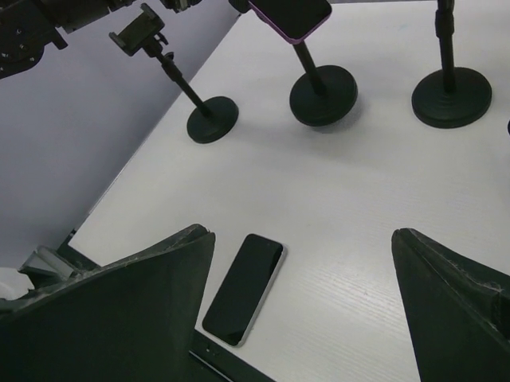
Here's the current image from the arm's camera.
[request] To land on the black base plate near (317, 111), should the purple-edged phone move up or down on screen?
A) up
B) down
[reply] B) down
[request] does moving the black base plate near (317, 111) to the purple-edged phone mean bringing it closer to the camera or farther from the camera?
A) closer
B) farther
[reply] A) closer
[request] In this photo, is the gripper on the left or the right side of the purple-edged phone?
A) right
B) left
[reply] A) right
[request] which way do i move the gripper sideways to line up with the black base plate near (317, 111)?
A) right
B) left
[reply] A) right
